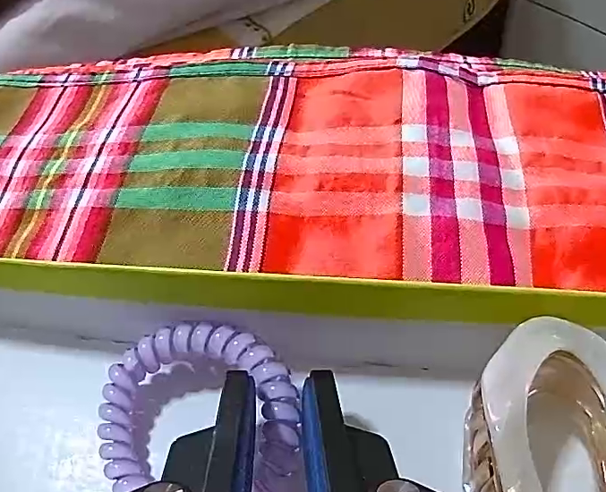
When the spot at [62, 284] and the spot at [62, 253] are compared by camera distance, the farther is the spot at [62, 253].
Of the spot at [102, 8] and the spot at [55, 317], the camera is closer to the spot at [55, 317].
Seen from the camera, the spot at [578, 32] lies at a depth of 658 mm.
The estimated distance from the spot at [55, 317] to the spot at [578, 32] is 758 mm.
